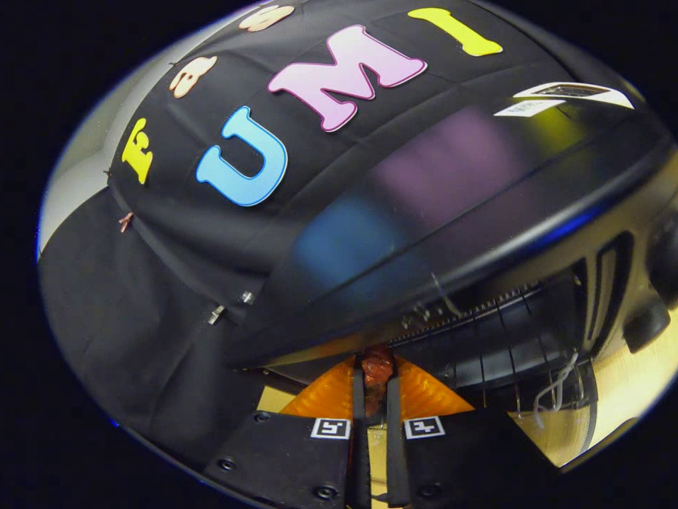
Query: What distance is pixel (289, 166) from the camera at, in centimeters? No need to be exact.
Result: Roughly 61 centimeters.
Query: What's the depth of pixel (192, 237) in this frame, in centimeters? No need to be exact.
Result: About 81 centimeters.
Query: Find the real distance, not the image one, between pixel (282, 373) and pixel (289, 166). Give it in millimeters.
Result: Straight line: 601 millimeters.
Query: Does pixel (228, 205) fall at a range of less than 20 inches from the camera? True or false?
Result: false
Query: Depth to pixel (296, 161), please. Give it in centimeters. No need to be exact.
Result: The camera is 60 centimeters from pixel (296, 161).
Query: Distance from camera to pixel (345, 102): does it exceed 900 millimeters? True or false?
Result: false
